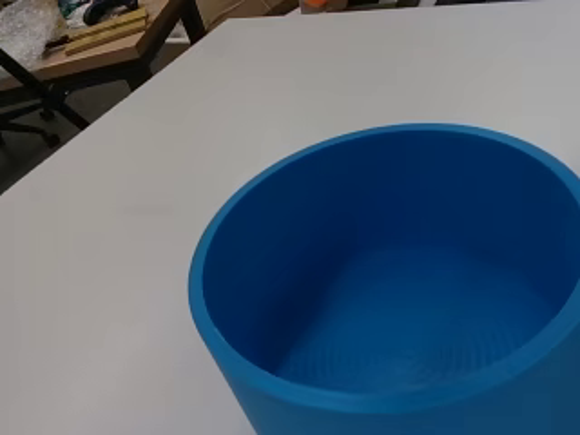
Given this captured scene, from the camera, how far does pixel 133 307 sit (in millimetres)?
401

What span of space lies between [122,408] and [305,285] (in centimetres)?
13.2

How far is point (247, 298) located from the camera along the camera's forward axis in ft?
0.958

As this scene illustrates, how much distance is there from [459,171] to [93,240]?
1.085ft

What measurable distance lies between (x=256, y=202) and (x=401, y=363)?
4.68 inches

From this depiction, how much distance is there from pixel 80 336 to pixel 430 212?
257mm

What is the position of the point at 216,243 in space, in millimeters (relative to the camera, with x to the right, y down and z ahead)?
(-37, 13, 266)

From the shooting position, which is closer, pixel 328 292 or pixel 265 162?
pixel 328 292

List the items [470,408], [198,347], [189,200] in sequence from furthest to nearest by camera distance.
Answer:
[189,200]
[198,347]
[470,408]

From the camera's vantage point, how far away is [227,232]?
10.83 inches

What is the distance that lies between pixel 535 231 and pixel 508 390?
11.4 centimetres

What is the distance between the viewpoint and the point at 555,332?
174mm

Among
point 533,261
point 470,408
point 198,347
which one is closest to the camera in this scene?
point 470,408

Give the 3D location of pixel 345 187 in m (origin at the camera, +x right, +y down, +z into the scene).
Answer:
(0.030, -0.017, 0.313)

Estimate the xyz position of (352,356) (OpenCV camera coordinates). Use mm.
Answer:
(34, 79, 311)

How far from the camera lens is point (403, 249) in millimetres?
333

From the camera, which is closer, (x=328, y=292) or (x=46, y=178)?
(x=328, y=292)

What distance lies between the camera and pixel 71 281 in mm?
445

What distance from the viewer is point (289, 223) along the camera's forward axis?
309 millimetres

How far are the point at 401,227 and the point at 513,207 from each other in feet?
0.236

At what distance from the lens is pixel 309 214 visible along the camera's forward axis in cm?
31.4

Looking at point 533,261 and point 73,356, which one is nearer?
point 533,261

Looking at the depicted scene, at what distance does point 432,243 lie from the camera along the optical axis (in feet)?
1.064
